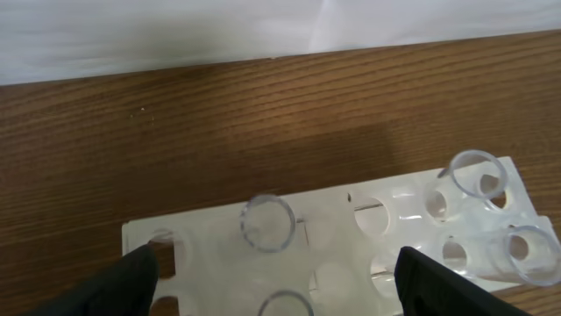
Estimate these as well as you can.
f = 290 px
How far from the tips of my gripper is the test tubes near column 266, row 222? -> ~21 millimetres
